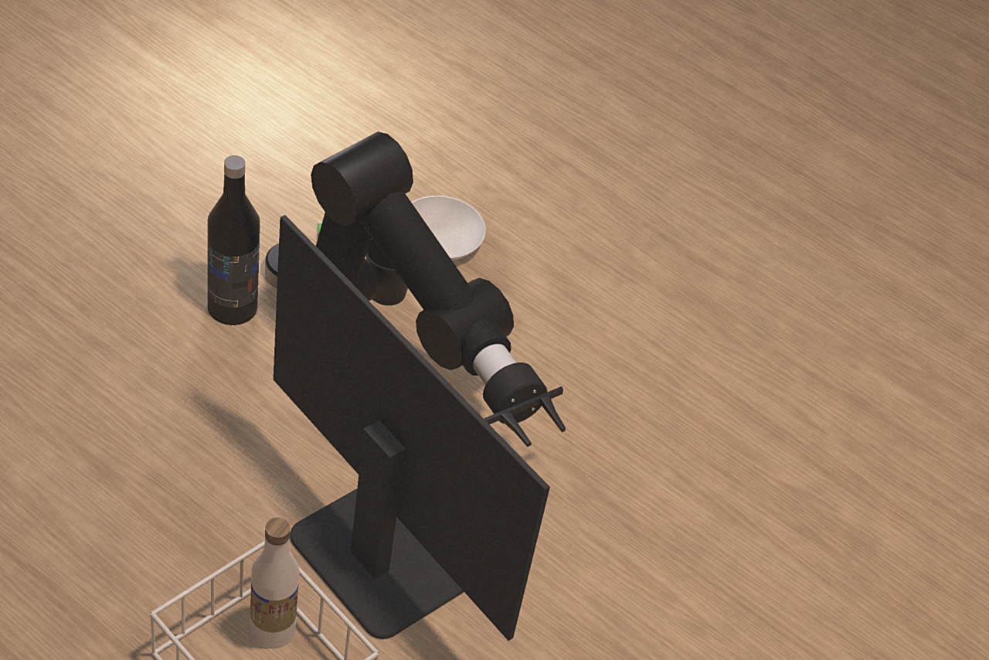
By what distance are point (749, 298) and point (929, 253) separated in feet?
1.176

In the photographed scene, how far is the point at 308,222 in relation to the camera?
278.1 cm

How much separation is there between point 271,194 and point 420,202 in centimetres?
24.6

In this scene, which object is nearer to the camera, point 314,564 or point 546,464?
point 314,564

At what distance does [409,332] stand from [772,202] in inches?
28.18

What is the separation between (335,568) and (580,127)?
3.396 ft

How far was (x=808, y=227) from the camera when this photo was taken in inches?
114.94

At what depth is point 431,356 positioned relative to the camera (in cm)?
245.2

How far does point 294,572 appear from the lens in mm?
2153

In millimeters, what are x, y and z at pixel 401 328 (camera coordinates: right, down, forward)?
(-144, -3, 2652)

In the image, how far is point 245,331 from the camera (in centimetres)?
260.8

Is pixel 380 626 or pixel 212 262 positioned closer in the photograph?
pixel 380 626

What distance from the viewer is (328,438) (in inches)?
91.18

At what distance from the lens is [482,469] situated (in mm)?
2008

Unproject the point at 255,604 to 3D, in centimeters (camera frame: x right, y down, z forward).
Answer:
(-30.5, 35.0, 218.7)

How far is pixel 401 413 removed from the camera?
2.113m

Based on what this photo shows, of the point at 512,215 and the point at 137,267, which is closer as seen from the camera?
the point at 137,267
